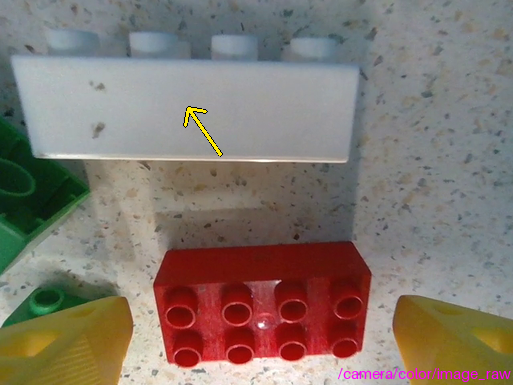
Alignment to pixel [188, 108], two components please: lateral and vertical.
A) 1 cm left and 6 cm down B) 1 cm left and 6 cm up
B
